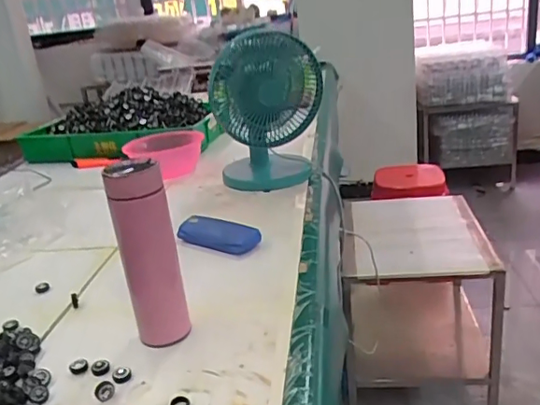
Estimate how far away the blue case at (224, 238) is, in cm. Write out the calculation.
Opposite edges: (179, 225), (258, 244)
Actual span ≈ 13.3 cm
Span in the image = √((258 − 179)² + (244 − 225)²) = 81 px
Focal length ≈ 530 px
Distance = focal length × actual span / span in the image = 530 × 13.3 / 81 = 87.0 cm
